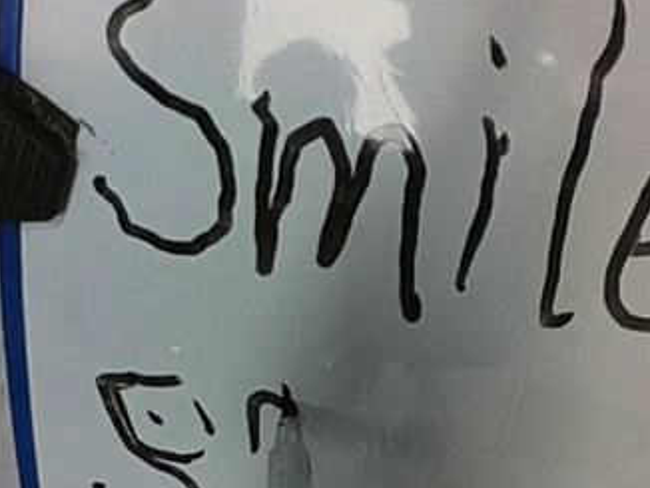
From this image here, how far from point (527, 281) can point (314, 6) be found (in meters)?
0.06

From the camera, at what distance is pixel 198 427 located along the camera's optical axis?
142 millimetres

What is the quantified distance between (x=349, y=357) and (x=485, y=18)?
0.219 feet

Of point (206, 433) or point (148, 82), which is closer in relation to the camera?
point (148, 82)

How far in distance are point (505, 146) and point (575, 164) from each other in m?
0.01

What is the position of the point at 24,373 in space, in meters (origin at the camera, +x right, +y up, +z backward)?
(-0.070, -0.029, -0.147)

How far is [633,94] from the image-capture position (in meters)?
0.10

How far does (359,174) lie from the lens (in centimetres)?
11.8

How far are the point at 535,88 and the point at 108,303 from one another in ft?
0.30

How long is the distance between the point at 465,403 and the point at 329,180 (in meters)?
0.05

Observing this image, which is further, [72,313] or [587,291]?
[72,313]

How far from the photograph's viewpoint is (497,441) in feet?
0.43

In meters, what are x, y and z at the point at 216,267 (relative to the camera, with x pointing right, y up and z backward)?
(-0.021, -0.004, -0.129)

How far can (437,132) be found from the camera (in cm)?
11.4

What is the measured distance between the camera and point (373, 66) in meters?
0.11

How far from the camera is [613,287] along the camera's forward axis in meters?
0.12

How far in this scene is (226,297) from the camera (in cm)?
13.1

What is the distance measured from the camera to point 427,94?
11.2cm

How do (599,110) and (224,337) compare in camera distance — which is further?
(224,337)

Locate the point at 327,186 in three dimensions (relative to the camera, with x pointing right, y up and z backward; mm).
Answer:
(1, 10, -120)

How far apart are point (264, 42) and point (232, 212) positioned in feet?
0.10
